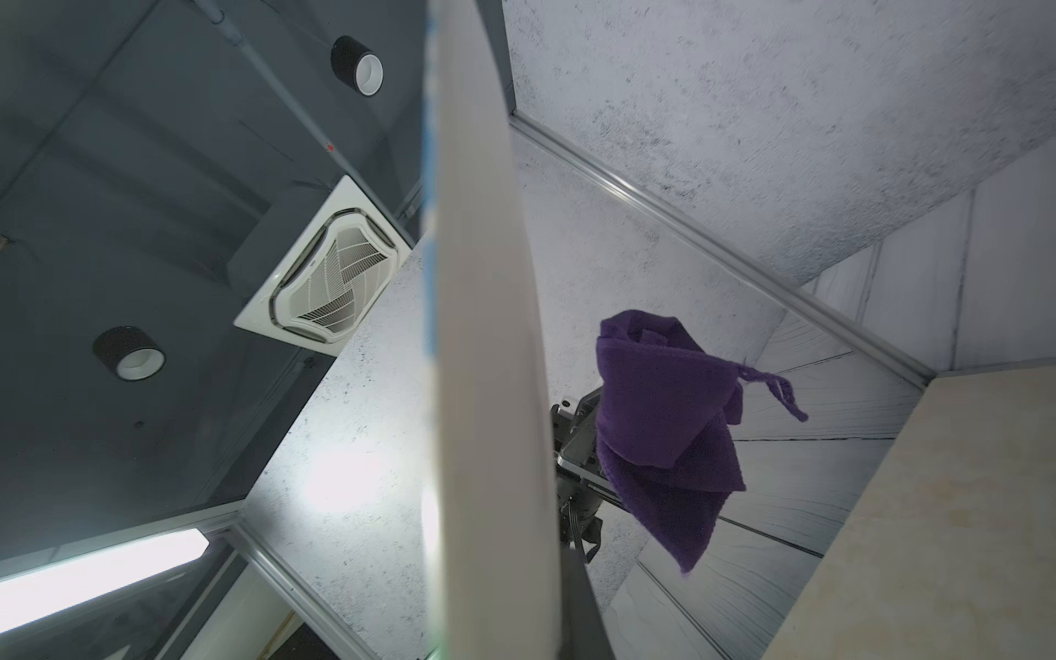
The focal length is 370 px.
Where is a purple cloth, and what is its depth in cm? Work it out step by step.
Location: (672, 397)
Edges: (600, 373), (743, 482)
Apparent size = sqrt((743 - 600)**2 + (482 - 373)**2) = 180 px
Actual size ~ 11.7 cm
Distance from the camera = focal length * actual size / apparent size = 370 * 11.7 / 180 = 24.1 cm
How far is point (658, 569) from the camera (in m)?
0.669
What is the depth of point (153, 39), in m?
1.380
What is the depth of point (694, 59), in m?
0.471
